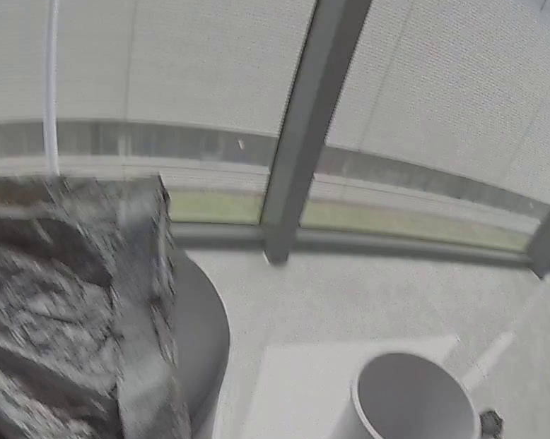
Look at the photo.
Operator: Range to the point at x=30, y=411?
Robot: around 14.4 cm
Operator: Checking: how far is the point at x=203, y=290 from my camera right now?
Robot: around 30.4 cm
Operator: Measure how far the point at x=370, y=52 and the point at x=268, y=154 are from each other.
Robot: around 42.0 cm
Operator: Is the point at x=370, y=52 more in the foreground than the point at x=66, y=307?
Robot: no
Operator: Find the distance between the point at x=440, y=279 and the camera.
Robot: around 133.8 cm
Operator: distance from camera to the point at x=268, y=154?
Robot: around 115.2 cm
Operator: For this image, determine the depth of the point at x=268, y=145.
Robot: around 113.8 cm
